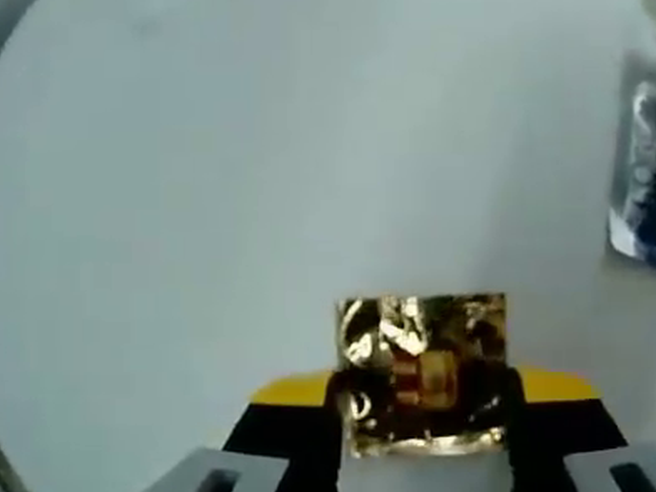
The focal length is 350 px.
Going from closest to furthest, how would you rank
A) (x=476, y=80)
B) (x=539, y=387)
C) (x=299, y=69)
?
(x=539, y=387)
(x=476, y=80)
(x=299, y=69)

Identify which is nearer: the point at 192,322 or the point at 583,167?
the point at 583,167

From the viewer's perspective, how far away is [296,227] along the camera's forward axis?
5.58 inches

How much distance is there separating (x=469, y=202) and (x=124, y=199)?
0.173 m

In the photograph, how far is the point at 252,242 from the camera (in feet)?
0.477

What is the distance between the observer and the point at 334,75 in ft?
0.492

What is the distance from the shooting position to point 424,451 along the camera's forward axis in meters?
0.113

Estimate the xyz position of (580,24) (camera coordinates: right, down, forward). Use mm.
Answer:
(126, -119, 124)

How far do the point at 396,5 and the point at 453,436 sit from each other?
198 millimetres

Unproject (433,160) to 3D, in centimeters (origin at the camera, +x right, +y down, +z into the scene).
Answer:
(4.1, -3.4, 13.2)

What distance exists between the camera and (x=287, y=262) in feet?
0.460

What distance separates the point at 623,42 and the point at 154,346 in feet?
0.943

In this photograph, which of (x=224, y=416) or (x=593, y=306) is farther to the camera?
(x=224, y=416)

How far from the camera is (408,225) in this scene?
13.1cm

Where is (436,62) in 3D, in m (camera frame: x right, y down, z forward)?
(0.046, -0.083, 0.139)

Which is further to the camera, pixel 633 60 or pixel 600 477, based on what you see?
pixel 633 60

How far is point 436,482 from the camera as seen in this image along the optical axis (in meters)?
0.113

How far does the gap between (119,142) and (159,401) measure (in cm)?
14.2

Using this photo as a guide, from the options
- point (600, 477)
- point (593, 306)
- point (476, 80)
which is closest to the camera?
point (600, 477)

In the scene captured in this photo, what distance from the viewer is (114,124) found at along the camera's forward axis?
0.184 m

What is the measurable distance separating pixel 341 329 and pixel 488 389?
0.189 ft

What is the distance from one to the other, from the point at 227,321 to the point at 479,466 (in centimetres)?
11.6

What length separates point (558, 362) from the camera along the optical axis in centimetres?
10.8
